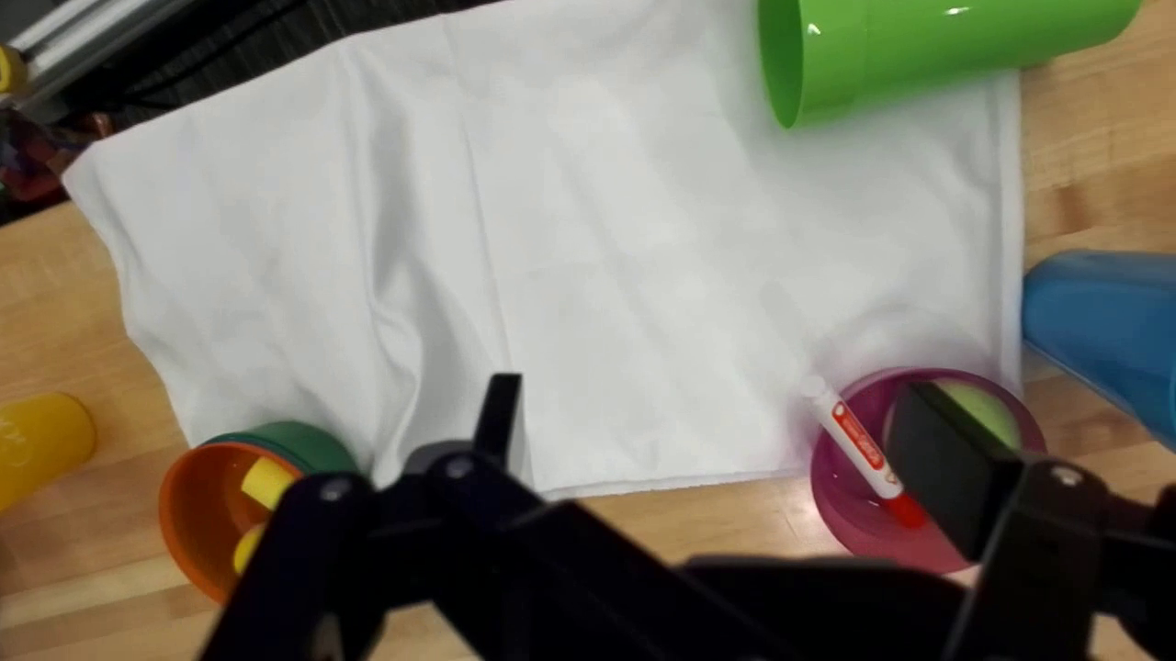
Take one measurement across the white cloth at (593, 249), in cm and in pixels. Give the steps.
Physical size ≈ 56.2 cm
Edges: (108, 249), (1022, 249)
Size in pixels = 1022 − 108 = 914 px
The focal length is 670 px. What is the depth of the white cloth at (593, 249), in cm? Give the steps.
Distance from the camera = focal length × physical size ÷ size in pixels = 670 × 56.2 ÷ 914 = 41.2 cm
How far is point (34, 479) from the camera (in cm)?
44.7
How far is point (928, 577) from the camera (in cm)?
9.3
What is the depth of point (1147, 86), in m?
0.352
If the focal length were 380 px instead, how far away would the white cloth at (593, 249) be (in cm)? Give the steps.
Distance from the camera = focal length × physical size ÷ size in pixels = 380 × 56.2 ÷ 914 = 23.4 cm
